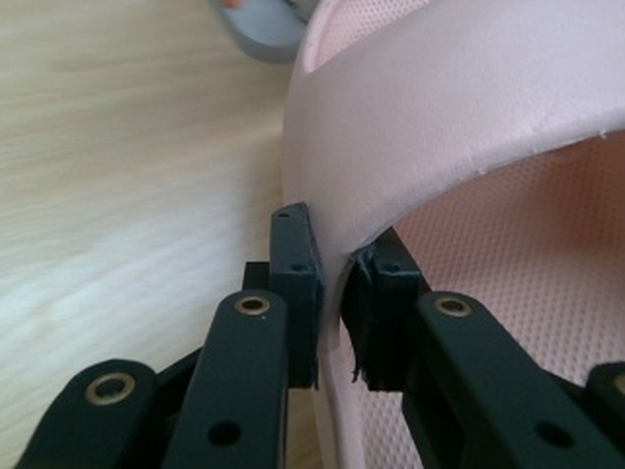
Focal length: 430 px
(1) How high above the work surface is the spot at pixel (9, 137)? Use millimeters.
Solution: Its height is 0 millimeters.
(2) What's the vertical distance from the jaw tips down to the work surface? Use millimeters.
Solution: The tips are 83 millimeters up.
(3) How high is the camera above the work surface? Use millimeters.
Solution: It's 185 millimeters up.
